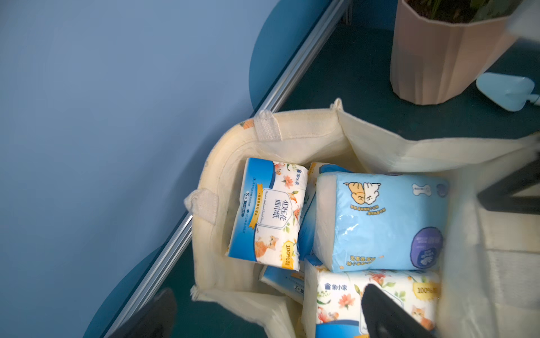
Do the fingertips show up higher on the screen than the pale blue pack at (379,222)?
No.
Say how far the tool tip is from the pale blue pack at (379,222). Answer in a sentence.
The gap between the jaw tips and the pale blue pack at (379,222) is about 16 cm.
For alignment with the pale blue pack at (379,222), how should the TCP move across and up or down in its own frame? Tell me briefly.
It's 12 cm right and 4 cm down.
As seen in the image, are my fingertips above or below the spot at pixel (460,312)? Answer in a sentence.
The fingertips appear above the spot at pixel (460,312) in the image.
